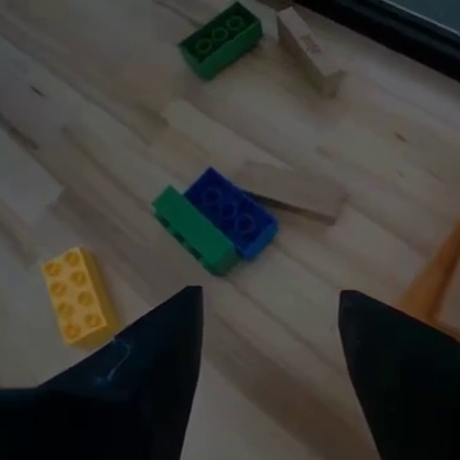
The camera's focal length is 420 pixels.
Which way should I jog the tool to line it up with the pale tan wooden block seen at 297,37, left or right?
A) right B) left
A)
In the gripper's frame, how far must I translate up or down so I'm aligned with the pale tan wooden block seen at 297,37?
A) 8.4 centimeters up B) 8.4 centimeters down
A)
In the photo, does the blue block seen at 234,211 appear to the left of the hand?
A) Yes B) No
A)
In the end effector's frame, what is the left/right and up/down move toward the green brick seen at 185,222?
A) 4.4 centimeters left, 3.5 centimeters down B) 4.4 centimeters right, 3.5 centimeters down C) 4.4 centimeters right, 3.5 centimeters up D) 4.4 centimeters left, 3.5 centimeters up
A)
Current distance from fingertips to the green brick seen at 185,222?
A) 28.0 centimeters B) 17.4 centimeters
B)
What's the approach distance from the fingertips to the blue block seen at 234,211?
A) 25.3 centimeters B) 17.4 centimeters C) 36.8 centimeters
B)
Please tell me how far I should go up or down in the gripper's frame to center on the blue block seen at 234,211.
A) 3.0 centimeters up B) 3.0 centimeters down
B)
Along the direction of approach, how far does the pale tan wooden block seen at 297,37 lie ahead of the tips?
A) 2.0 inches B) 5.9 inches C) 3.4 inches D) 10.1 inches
D)
